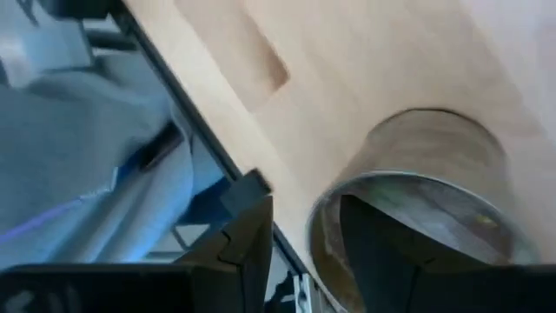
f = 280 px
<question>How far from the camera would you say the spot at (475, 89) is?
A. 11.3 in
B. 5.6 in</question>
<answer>B. 5.6 in</answer>
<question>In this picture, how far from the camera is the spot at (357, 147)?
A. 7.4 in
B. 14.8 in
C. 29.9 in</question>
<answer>A. 7.4 in</answer>
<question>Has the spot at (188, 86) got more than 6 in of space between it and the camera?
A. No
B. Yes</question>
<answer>B. Yes</answer>
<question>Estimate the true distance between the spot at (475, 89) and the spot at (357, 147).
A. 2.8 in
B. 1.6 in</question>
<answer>A. 2.8 in</answer>
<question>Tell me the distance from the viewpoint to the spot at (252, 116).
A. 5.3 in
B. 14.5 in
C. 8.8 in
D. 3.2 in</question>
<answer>C. 8.8 in</answer>
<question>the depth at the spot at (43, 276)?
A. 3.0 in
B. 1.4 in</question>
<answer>B. 1.4 in</answer>
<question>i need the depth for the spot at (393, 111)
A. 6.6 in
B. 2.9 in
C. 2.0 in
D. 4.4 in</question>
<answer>A. 6.6 in</answer>
